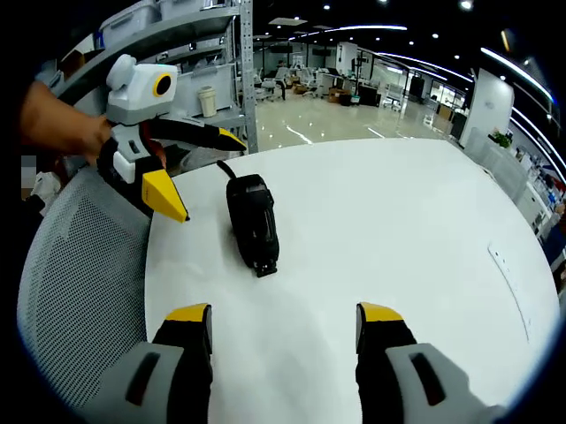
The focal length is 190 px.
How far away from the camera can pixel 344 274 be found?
20.7 cm

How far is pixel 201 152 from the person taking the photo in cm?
123.7

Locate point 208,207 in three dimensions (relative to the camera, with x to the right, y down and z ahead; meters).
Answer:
(-0.127, -0.018, 0.288)

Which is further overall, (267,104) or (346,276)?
(267,104)

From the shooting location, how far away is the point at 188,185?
0.330 meters

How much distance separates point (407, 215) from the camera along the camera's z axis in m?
0.273

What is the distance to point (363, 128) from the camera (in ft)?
9.141

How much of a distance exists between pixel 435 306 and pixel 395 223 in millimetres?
145

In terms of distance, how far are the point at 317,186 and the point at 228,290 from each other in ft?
0.723

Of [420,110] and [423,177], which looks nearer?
[423,177]

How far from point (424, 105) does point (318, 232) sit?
661.0 centimetres

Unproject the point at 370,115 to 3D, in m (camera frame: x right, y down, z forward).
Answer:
(1.855, -2.271, 3.356)

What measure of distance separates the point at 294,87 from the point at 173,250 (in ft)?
17.496

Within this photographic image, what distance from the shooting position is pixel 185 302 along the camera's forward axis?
180 millimetres

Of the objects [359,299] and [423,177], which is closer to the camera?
[359,299]

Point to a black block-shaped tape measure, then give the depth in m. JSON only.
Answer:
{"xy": [251, 221], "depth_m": 0.187}

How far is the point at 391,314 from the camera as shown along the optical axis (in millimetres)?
81

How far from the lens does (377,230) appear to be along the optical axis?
25.1 cm
